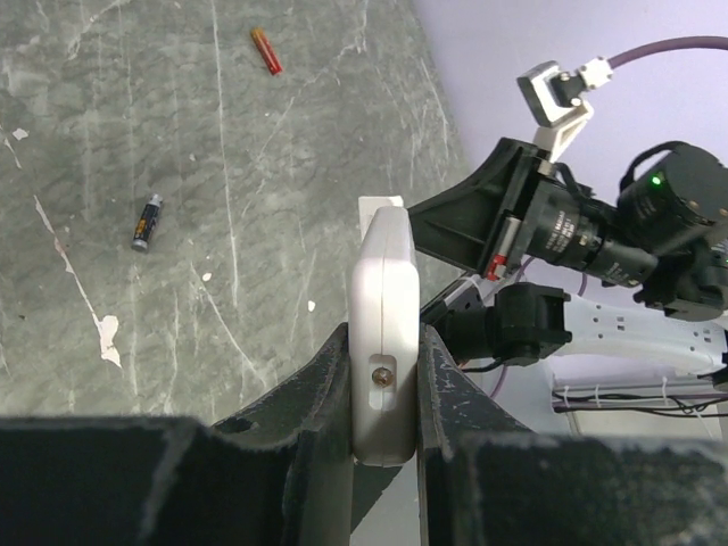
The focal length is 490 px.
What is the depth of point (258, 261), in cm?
41.5
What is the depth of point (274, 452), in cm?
4.6
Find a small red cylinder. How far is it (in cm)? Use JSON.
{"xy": [264, 50], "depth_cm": 45.9}
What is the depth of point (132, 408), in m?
0.313
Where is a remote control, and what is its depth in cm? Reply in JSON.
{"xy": [383, 283], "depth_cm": 11.0}
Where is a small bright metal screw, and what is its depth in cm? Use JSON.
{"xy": [383, 371], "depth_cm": 11.0}
